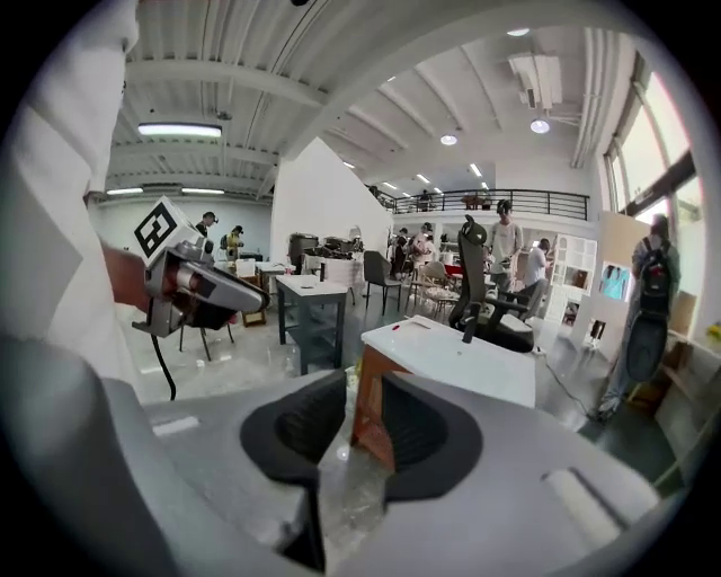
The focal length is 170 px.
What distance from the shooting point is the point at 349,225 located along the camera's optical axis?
4.374 meters

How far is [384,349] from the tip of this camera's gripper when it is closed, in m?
0.515

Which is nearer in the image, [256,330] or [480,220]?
[256,330]

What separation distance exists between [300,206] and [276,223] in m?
0.637

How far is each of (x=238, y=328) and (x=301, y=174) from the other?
2.994m

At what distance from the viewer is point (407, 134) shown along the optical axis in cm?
509.6

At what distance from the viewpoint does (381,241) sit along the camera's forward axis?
18.298 feet

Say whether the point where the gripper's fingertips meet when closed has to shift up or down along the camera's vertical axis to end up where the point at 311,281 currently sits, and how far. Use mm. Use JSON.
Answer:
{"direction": "up", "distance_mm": 119}

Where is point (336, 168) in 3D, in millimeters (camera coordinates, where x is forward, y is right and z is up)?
(3574, -611, 2862)

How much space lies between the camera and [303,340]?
134.7 cm

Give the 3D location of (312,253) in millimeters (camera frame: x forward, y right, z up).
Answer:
(2438, -727, 516)

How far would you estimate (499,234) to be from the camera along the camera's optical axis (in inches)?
69.64

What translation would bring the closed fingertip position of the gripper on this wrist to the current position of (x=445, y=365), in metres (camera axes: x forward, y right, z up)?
(0.395, 0.283, -0.204)

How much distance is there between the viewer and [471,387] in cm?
39.6

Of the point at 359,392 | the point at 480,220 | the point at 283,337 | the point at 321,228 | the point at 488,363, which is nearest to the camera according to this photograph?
the point at 488,363

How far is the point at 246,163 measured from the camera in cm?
288.3

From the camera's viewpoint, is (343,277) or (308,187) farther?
(308,187)

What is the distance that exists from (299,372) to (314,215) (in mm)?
3086

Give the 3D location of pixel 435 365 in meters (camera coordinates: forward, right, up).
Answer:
(0.502, 0.239, -0.253)

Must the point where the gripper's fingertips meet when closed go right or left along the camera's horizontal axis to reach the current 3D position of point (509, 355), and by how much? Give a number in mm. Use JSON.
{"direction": "right", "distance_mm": 618}

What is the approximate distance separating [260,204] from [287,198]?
2615 millimetres

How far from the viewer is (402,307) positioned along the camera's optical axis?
269.5 cm

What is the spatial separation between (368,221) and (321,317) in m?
4.086

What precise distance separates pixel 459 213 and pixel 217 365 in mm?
7174

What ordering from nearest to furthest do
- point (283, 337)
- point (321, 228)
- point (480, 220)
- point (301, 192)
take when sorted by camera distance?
point (283, 337)
point (301, 192)
point (321, 228)
point (480, 220)

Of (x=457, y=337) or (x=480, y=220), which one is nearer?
(x=457, y=337)

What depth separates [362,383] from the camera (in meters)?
0.693
